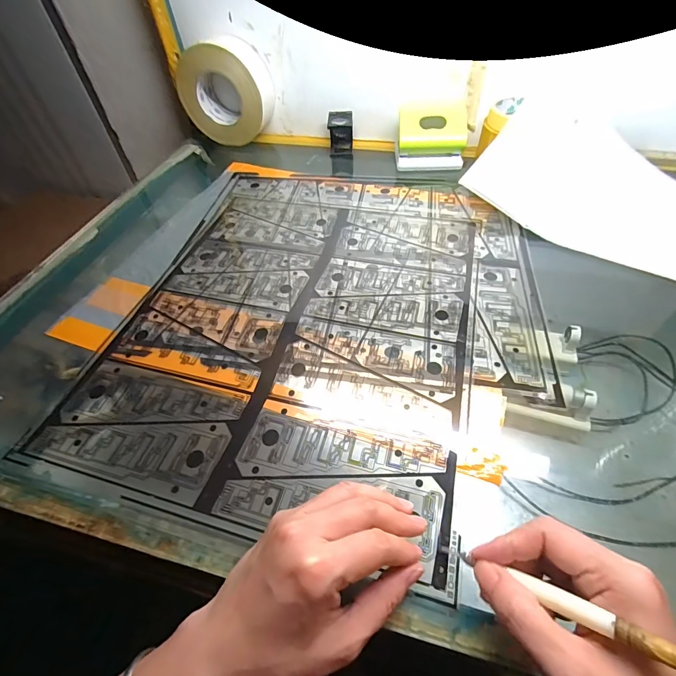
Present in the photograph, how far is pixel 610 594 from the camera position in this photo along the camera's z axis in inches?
6.63

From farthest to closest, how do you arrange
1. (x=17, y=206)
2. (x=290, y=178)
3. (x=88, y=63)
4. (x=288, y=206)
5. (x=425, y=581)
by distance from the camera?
(x=17, y=206) > (x=88, y=63) > (x=290, y=178) > (x=288, y=206) > (x=425, y=581)

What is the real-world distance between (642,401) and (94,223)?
30.48 inches

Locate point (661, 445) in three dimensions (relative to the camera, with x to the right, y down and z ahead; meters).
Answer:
(0.394, 0.131, 0.440)

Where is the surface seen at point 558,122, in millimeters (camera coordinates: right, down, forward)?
(295, -287, 482)

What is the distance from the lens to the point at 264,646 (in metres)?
0.176

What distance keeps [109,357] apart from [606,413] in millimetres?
587

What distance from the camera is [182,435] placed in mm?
293

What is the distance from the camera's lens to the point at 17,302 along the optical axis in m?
0.409

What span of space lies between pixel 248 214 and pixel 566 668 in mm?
514

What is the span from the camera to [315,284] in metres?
0.399

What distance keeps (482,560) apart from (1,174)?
131.0 cm

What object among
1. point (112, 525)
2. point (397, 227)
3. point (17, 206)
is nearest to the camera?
point (112, 525)

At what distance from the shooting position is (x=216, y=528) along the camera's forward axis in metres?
0.251

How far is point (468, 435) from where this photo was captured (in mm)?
279

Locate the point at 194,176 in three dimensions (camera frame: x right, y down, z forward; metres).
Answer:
(-0.265, -0.299, 0.666)

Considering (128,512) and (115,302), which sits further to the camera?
(115,302)

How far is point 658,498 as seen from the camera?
405mm

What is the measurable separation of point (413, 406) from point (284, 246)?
0.854 feet

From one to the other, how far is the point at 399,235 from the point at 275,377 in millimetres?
246

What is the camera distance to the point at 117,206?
1.756 feet

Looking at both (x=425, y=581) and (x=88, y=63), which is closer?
(x=425, y=581)

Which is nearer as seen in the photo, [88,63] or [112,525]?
[112,525]
